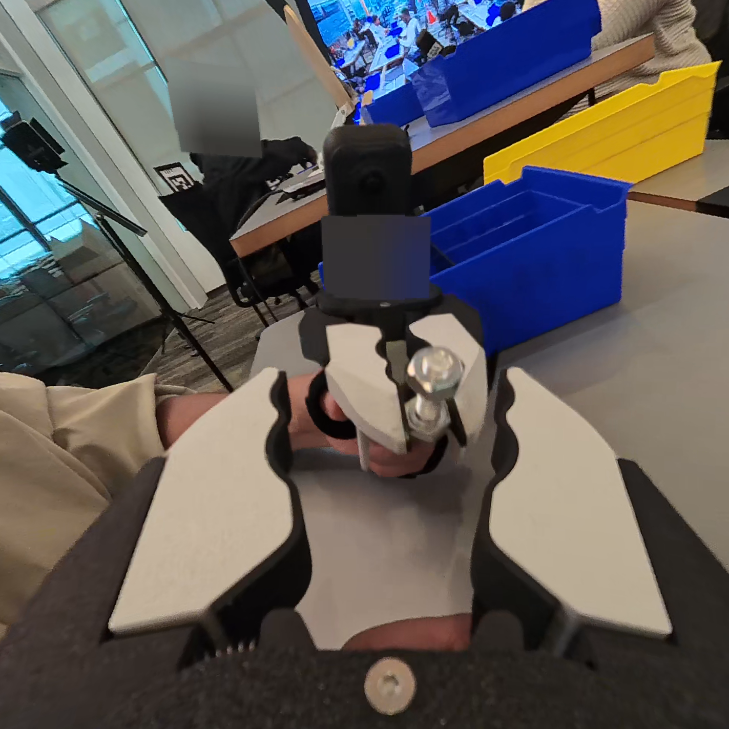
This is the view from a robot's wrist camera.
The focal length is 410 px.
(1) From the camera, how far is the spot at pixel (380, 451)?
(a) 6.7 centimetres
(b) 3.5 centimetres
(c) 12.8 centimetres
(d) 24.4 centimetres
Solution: (d)
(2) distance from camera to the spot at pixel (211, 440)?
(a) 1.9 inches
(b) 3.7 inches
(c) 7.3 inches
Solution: (b)
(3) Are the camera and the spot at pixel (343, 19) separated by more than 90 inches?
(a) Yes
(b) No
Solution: (a)
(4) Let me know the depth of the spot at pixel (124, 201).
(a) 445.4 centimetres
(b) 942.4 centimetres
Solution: (a)
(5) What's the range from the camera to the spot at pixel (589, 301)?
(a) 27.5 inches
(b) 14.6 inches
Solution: (b)
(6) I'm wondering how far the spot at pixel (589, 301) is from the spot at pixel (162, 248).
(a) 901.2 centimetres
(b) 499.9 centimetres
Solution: (b)
